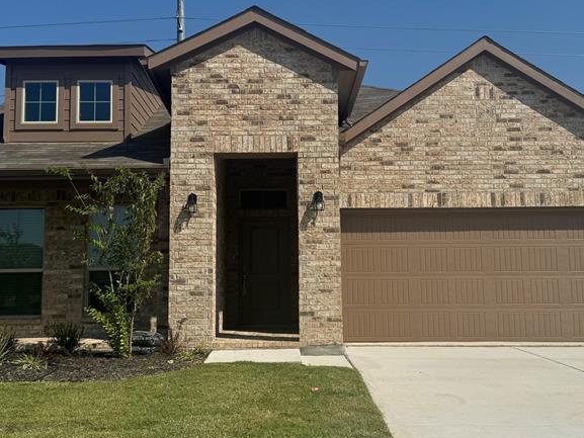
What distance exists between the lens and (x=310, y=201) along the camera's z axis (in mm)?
11080

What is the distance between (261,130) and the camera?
11.2 m

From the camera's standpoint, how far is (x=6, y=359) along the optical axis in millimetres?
9404

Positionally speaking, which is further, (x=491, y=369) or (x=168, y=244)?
(x=168, y=244)

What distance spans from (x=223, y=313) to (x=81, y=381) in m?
4.90

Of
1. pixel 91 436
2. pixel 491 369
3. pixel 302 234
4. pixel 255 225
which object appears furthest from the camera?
pixel 255 225

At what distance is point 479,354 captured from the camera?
34.1ft

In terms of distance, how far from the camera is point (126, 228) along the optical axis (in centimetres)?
1007

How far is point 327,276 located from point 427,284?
6.51ft

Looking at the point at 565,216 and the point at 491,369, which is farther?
the point at 565,216

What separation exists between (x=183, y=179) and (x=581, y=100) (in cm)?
720

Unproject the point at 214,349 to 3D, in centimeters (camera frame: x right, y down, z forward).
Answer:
(-127, 213, 1082)

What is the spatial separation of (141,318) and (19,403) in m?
5.00

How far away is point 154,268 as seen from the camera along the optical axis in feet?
39.7

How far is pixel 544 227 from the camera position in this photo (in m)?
11.8

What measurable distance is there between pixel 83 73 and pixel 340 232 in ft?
21.1

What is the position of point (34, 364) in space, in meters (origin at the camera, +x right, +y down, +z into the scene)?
(-3.53, 2.00, 9.11)

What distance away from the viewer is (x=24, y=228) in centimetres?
1246

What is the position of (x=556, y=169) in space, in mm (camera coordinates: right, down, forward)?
(4747, -893, 11744)

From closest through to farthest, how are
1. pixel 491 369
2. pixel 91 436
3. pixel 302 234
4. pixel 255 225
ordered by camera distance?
pixel 91 436 < pixel 491 369 < pixel 302 234 < pixel 255 225

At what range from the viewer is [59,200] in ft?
40.4

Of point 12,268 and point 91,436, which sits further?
point 12,268

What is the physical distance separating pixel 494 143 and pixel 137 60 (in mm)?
7315
